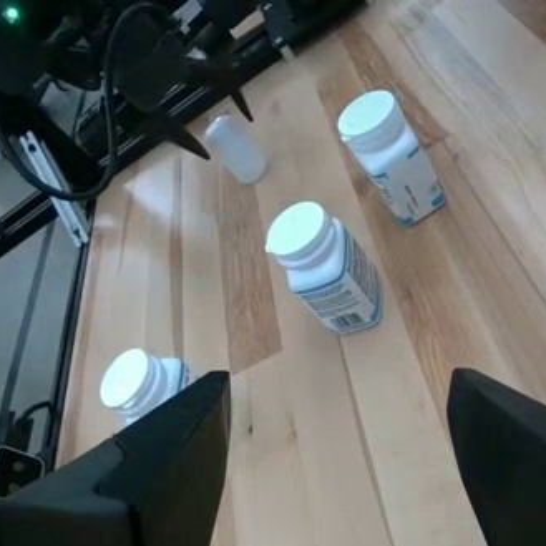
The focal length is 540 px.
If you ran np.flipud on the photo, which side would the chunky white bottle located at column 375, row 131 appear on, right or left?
Right.
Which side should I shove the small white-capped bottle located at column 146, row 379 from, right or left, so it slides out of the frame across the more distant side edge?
Left.
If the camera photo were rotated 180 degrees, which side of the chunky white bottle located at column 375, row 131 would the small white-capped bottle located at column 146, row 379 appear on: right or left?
Right.
